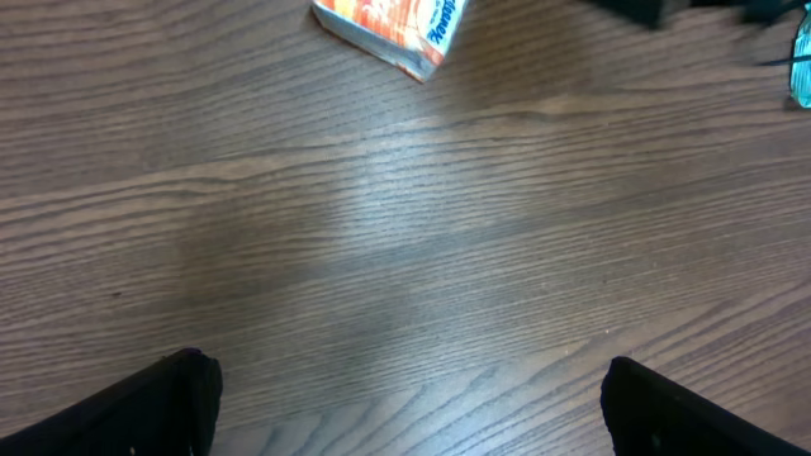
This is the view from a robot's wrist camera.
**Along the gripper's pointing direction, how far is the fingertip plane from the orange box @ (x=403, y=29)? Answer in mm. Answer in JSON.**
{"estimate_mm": 169}

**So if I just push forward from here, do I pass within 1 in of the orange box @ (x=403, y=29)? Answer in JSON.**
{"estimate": false}

